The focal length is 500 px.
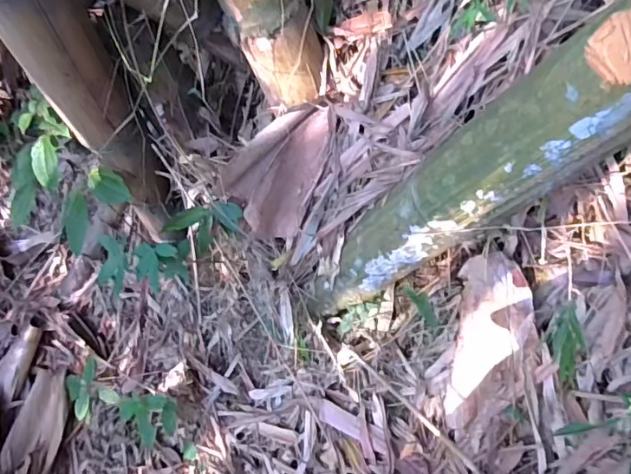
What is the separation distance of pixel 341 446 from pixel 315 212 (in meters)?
0.536

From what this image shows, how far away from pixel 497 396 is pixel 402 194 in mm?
460

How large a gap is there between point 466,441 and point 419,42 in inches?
30.78

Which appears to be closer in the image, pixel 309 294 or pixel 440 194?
pixel 440 194

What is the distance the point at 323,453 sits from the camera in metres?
1.158

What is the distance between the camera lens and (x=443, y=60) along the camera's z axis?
94.6 cm

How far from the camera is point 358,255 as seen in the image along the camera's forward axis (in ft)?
3.122

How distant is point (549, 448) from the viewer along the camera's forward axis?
2.960 ft

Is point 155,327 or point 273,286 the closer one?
point 273,286

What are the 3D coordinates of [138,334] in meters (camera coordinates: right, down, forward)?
(-0.648, 0.356, 1.833)

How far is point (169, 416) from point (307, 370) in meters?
0.460

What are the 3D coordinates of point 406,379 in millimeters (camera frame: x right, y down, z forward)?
(199, 311, 1094)

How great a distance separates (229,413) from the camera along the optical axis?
1.405 m

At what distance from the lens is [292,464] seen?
1279mm

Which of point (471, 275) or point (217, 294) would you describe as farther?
point (217, 294)

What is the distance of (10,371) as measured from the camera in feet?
6.678

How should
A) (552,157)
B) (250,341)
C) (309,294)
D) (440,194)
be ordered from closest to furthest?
(552,157) < (440,194) < (309,294) < (250,341)

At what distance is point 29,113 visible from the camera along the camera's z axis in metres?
1.048

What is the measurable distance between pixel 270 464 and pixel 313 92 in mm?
942

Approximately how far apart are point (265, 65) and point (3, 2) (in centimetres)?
43.1

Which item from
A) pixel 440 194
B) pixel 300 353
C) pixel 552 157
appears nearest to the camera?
pixel 552 157

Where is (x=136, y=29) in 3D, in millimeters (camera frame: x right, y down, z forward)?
(-323, -374, 905)

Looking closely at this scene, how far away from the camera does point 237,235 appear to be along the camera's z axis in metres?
1.053
